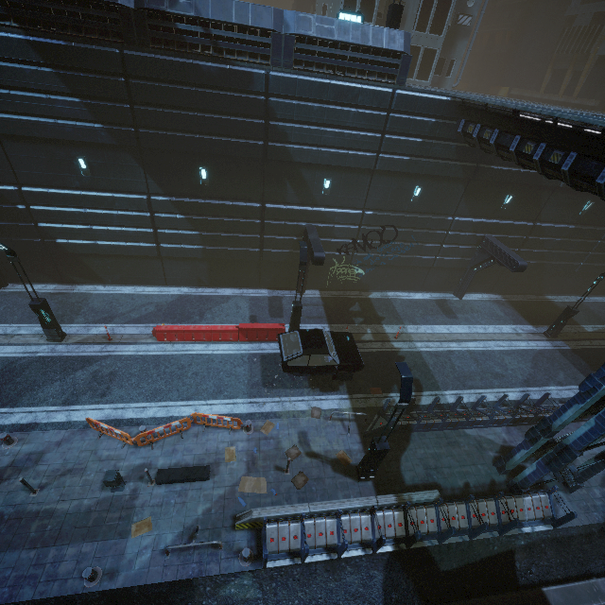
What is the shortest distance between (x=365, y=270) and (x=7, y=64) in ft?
65.3

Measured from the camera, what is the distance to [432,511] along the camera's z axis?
10.6m

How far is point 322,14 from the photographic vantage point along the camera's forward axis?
101 feet

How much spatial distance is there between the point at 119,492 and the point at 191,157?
14.7m

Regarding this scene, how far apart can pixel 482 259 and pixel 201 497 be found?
20.7 m

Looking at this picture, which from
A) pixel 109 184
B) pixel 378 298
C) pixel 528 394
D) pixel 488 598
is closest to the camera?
pixel 488 598

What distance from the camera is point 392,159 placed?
16328 mm

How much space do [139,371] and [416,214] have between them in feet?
58.4

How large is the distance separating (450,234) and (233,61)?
15.6 m

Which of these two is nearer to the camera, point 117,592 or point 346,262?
point 117,592

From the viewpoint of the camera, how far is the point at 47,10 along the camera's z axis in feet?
38.9

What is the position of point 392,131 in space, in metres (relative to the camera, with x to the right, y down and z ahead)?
(4.63, -8.75, 15.51)

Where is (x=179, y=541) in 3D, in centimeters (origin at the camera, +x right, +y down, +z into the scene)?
(-395, 764, 968)

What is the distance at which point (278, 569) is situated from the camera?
955cm

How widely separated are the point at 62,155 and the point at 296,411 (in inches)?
648

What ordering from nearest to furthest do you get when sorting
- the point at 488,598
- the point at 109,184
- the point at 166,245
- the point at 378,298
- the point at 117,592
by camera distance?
the point at 117,592, the point at 488,598, the point at 109,184, the point at 166,245, the point at 378,298

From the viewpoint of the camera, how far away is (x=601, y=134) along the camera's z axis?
897cm

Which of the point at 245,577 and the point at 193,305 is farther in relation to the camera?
the point at 193,305

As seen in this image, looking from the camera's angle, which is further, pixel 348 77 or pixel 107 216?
pixel 107 216

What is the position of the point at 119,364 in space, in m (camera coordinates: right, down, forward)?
(-8.84, 2.99, 14.62)

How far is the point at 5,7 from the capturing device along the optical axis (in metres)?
11.5

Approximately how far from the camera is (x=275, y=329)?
1661 cm

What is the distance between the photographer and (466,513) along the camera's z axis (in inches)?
425
